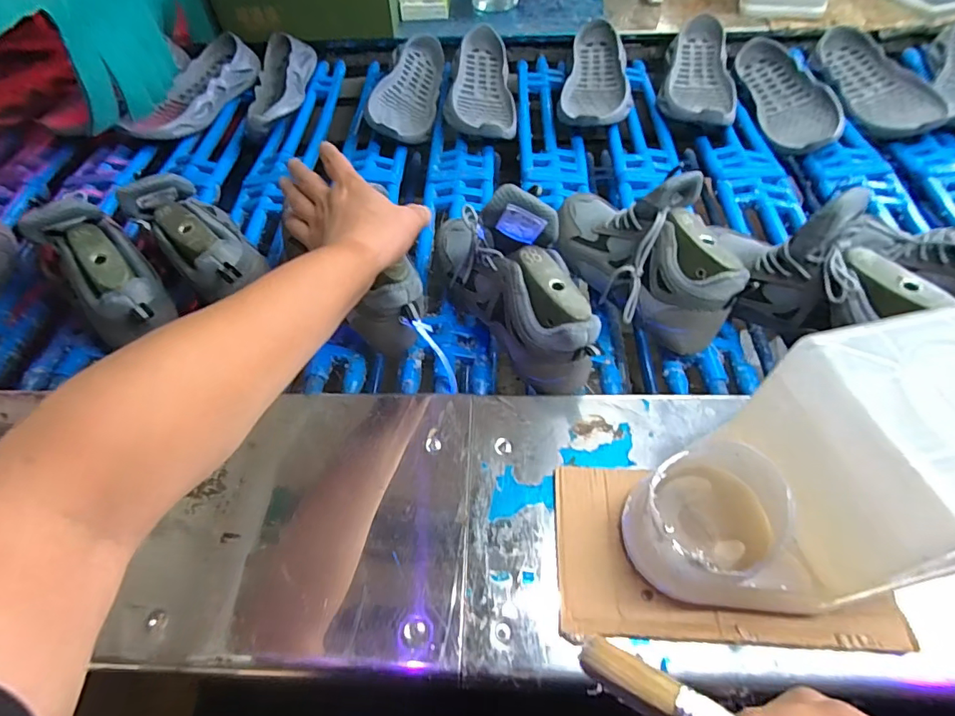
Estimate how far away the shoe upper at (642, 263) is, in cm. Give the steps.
Edges: (600, 197), (672, 352)
Physical size ~ 19.0 cm
Apparent size = sqrt((672 - 600)**2 + (352 - 197)**2) = 171 px
Focal length ~ 490 px
Distance from the camera = focal length * physical size / apparent size = 490 * 19.0 / 171 = 54.4 cm
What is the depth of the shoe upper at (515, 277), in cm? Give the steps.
Edges: (500, 187), (582, 393)
Physical size ~ 22.1 cm
Apparent size = sqrt((582 - 500)**2 + (393 - 187)**2) = 222 px
Distance from the camera = focal length * physical size / apparent size = 490 * 22.1 / 222 = 48.8 cm
